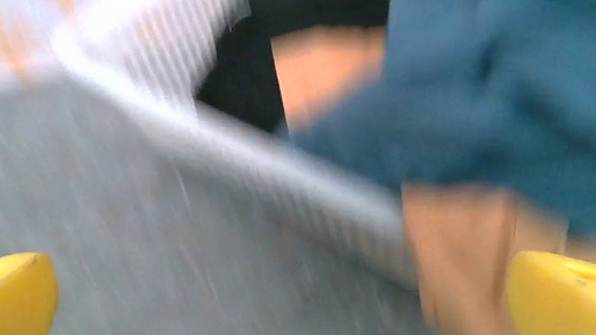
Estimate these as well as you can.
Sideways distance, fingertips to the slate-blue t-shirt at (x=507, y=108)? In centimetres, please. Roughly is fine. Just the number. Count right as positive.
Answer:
9
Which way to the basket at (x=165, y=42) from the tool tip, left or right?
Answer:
left
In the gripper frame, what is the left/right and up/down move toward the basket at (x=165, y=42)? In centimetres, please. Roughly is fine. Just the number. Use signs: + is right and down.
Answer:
(-9, 5)
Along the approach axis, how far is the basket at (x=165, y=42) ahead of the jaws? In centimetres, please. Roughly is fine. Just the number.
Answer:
29
